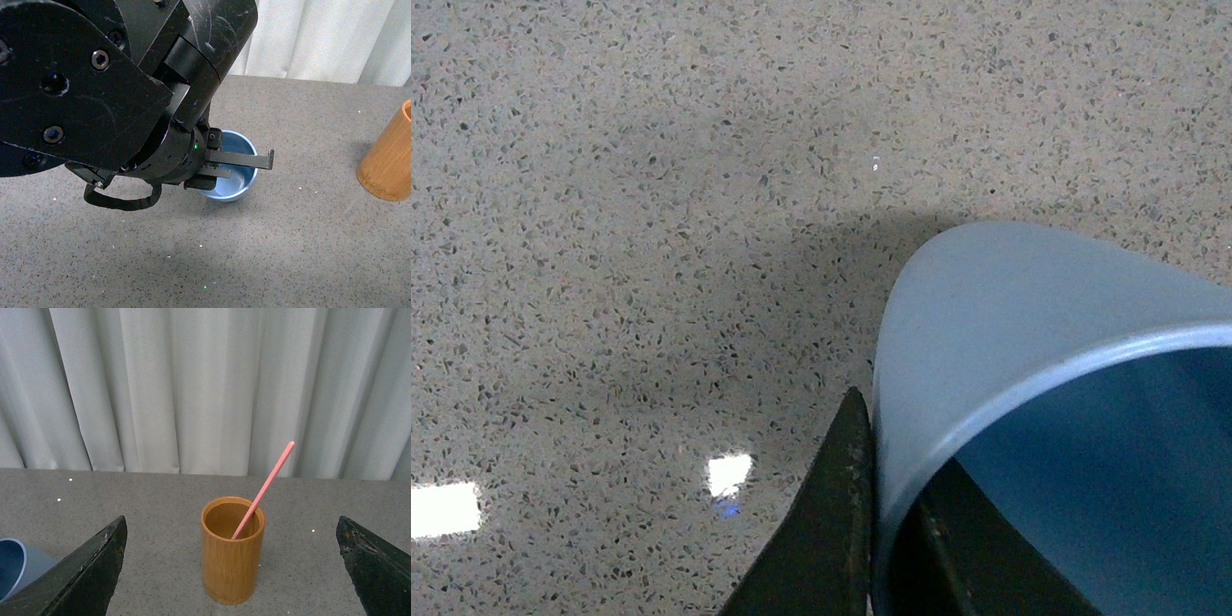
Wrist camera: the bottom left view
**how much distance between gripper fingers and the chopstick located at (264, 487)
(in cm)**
roughly 23.2 centimetres

